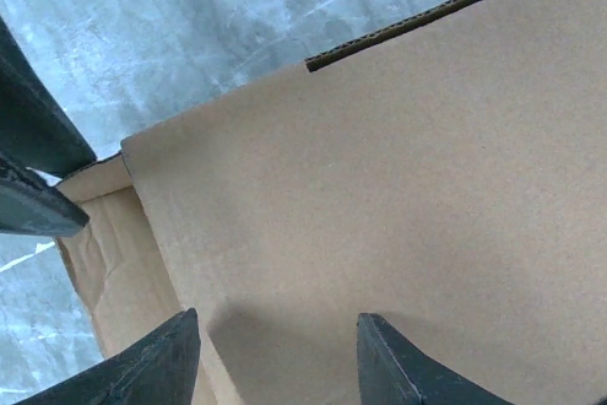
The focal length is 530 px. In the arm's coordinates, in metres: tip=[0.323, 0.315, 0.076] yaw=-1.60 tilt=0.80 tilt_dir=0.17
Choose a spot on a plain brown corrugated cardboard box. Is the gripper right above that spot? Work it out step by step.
Plain brown corrugated cardboard box: at (521, 183)
Where the gripper would land: (281, 321)
Offset right in the picture ≈ 0.064 m
Offset up in the picture ≈ 0.038 m
Picture right, in the arm's axes = (cos(yaw), sin(yaw)) = (cos(-1.60), sin(-1.60)) = (-0.029, -1.000)
Picture up, in the arm's axes = (-sin(yaw), cos(yaw)) = (1.000, -0.029)
Move = offset right · picture right + offset up · picture up = 0.064 · (-0.029, -1.000) + 0.038 · (1.000, -0.029) = (0.036, -0.065) m
Target = tip + move = (0.323, 0.315) + (0.036, -0.065) = (0.359, 0.250) m
Length of the move = √(0.036² + (-0.065)²) = 0.074 m
Lined up (within 0.02 m)? 0.074 ≥ 0.02, so no
